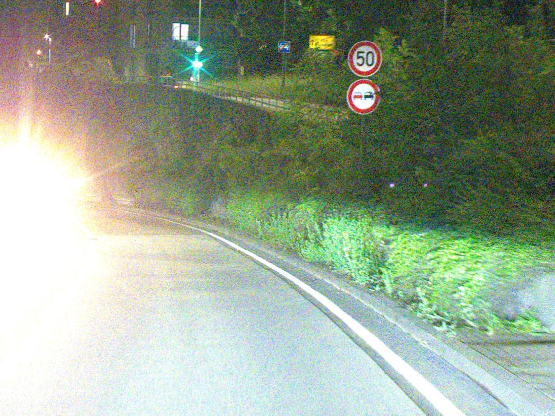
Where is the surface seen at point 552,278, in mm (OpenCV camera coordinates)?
(2397, 610, 14776)

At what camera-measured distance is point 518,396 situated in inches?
432

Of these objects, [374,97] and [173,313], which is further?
[374,97]

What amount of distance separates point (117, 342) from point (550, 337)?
3863 mm

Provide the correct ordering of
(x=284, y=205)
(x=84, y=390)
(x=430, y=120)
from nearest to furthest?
(x=84, y=390), (x=430, y=120), (x=284, y=205)

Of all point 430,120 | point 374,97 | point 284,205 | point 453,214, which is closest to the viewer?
point 453,214

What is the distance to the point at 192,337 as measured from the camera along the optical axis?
51.8 ft

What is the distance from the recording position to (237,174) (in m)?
53.1

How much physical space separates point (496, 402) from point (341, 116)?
21.4 m

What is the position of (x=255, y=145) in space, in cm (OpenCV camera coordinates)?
(-64, -182, 4937)

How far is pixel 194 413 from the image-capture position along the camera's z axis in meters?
10.7

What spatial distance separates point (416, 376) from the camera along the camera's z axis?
12.9 metres

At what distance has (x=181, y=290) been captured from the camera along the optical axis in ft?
72.3

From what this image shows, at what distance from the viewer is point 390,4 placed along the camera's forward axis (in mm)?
74838

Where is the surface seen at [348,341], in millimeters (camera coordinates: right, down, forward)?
(651, 1210, 15508)

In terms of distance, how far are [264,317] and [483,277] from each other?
294cm

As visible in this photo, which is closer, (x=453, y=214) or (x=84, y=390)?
(x=84, y=390)

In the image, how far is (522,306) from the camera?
15.4 metres

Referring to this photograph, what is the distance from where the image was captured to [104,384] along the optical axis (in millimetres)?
12262

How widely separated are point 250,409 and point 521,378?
1.90 metres

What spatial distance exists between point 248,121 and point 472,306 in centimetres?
3769

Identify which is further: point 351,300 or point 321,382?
point 351,300

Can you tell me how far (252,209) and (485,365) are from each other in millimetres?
31601
